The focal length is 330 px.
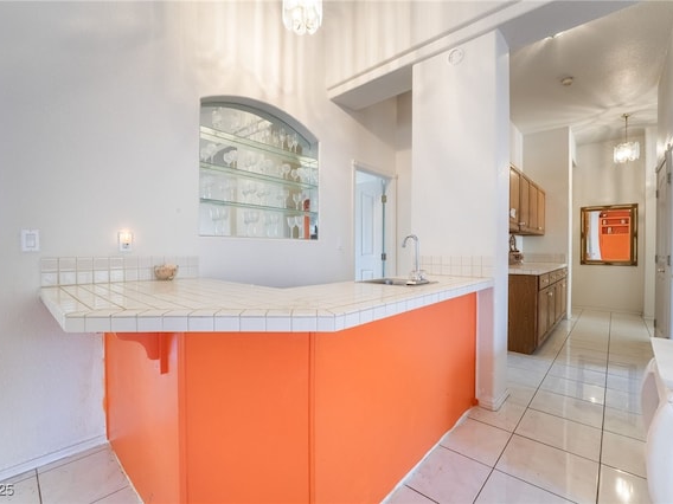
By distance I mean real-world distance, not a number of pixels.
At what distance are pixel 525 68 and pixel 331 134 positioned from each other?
224 centimetres

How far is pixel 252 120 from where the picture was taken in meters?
2.73

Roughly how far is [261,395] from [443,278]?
150 centimetres

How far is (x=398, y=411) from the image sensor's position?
5.16 ft

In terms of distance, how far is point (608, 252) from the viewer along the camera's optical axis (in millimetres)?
5897

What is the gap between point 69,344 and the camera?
176 cm

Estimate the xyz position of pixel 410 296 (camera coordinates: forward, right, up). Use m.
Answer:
(1.40, 0.31, -0.19)

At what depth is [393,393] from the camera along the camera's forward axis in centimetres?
154

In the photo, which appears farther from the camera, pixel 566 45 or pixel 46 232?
pixel 566 45

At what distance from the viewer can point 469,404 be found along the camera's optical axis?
2.31 meters

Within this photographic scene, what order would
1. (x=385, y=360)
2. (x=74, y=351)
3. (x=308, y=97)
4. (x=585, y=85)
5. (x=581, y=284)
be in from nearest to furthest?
(x=385, y=360) → (x=74, y=351) → (x=308, y=97) → (x=585, y=85) → (x=581, y=284)

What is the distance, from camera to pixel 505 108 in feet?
7.82

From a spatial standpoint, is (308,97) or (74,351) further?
(308,97)

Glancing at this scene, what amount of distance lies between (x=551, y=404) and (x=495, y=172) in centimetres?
168

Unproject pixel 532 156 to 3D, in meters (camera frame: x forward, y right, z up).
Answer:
(5.52, 3.20, 1.56)

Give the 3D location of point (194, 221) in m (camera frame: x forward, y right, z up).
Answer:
(2.24, -0.98, 0.21)

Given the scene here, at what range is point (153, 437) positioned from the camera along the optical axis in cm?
129

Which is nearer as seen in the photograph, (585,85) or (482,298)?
(482,298)

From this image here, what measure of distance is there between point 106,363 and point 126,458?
54 cm

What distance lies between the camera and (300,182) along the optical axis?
310 cm

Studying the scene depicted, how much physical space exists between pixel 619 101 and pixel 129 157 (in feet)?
18.2

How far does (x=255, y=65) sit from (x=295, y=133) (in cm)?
66

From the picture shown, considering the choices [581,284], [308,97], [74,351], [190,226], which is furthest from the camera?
[581,284]
